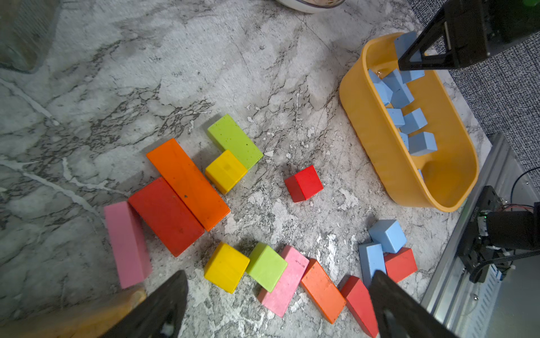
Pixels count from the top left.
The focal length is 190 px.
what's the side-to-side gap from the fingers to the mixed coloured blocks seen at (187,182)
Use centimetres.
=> left by 8.3 centimetres
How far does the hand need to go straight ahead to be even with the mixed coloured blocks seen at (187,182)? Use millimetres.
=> ~92 millimetres
